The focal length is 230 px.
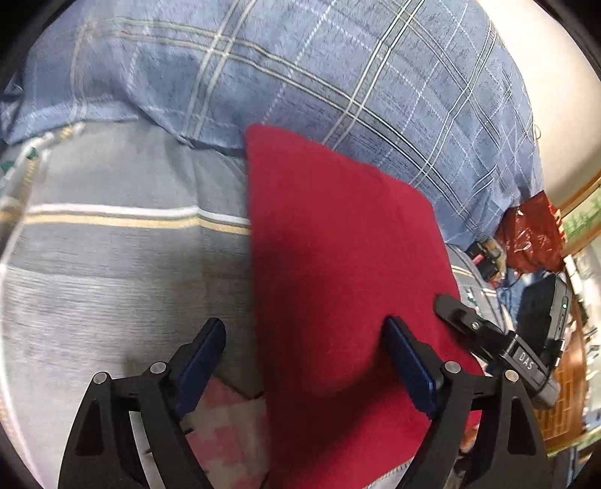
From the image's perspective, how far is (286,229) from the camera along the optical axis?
12.6 centimetres

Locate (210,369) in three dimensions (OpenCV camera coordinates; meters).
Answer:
(-0.039, 0.047, 0.084)

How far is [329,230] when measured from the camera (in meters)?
0.130

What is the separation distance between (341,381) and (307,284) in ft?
0.164

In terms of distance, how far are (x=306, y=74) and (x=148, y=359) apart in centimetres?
24.4

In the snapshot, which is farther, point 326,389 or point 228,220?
point 228,220

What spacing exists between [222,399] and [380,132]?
0.940ft

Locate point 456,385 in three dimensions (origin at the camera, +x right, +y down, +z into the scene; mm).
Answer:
(52, 44, 57)

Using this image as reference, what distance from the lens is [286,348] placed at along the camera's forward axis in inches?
4.05

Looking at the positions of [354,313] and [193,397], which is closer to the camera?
[193,397]

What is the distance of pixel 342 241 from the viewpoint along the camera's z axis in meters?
0.130

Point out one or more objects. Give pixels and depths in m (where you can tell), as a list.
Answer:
- dark red garment (338, 245): 0.127 m
- pink checked cloth (225, 418): 0.086 m
- grey striped bed sheet (112, 263): 0.094 m
- large blue plaid cushion (338, 75): 0.176 m
- red plastic bag (530, 236)

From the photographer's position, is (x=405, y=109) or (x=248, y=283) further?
(x=405, y=109)

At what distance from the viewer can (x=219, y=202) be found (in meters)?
0.154

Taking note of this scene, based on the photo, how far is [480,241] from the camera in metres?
0.508

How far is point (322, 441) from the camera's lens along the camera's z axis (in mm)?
82

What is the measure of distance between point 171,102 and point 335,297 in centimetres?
20.8

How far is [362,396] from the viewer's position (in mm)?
94
